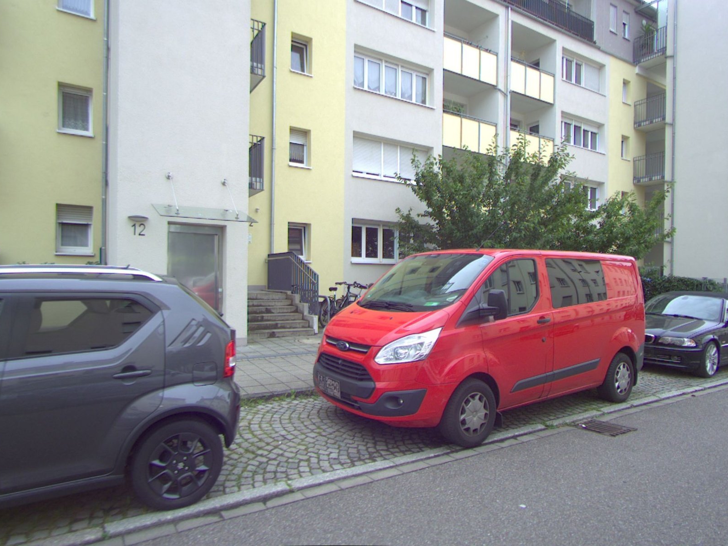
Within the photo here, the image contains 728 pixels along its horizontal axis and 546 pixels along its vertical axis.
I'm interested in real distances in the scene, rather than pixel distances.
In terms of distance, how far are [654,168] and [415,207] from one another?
14.4 meters

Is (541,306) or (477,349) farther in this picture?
(541,306)

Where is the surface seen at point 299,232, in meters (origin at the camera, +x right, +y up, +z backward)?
(-2.05, 1.22, -13.99)

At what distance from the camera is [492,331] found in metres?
4.62

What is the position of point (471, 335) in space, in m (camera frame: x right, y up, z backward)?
(1.04, -0.58, -4.44)

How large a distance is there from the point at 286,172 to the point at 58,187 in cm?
591

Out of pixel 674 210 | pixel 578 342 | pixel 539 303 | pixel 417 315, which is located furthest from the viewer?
pixel 674 210

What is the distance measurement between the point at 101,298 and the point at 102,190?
24.8 feet

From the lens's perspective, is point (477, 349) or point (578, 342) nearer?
point (477, 349)

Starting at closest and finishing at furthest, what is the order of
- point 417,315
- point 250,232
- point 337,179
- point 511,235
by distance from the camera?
point 417,315, point 511,235, point 250,232, point 337,179

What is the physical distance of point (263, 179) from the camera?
42.4 ft

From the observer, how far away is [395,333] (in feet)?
14.1

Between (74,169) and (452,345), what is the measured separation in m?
10.2

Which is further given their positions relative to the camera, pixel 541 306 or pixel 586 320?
pixel 586 320

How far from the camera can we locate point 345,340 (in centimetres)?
459

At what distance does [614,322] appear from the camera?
6.16 m

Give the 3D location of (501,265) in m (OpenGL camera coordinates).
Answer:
(1.44, 0.08, -4.80)

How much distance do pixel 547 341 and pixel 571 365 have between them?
0.56 metres

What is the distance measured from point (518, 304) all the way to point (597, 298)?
1.53 m

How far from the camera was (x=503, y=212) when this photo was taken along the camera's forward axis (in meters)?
11.8

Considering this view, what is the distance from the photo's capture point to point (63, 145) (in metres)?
10.2

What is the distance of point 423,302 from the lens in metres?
4.38

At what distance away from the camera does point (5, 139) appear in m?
9.59
